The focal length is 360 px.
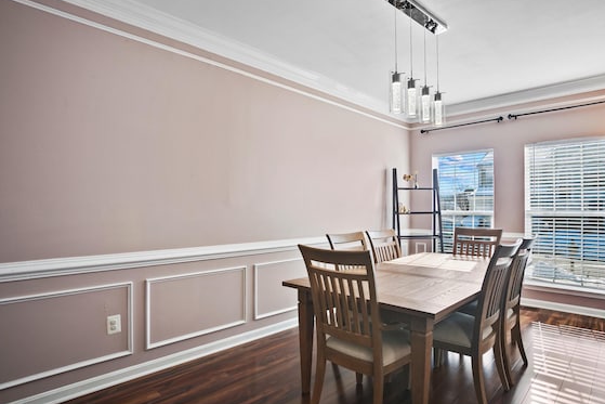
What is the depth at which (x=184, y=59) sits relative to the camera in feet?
9.51

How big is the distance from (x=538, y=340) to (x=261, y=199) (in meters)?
2.83

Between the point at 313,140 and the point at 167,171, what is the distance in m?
1.74

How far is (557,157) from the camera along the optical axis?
4270mm

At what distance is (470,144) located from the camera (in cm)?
501

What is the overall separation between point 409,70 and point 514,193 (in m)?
2.16

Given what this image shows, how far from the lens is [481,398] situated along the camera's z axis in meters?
2.10

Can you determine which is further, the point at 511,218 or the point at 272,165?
the point at 511,218

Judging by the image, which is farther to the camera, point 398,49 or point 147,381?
point 398,49

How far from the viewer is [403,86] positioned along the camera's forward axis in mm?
3967

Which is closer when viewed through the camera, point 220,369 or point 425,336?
point 425,336

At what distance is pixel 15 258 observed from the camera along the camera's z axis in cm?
213

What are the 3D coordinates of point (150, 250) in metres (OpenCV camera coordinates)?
(-1.12, 0.36, 2.70)

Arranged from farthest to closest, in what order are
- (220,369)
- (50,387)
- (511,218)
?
(511,218), (220,369), (50,387)

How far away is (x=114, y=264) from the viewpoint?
98.7 inches

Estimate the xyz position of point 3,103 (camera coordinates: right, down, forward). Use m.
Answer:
(-1.72, -0.57, 2.09)

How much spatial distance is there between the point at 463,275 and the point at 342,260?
1188mm

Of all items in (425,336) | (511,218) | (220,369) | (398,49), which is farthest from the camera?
(511,218)

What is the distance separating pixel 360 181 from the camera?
4.70 meters

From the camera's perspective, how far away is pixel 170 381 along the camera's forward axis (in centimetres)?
255

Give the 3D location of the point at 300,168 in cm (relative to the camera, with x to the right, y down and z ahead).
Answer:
(-2, -36, 386)

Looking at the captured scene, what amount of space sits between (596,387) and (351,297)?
6.41 feet

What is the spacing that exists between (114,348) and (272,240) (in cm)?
157
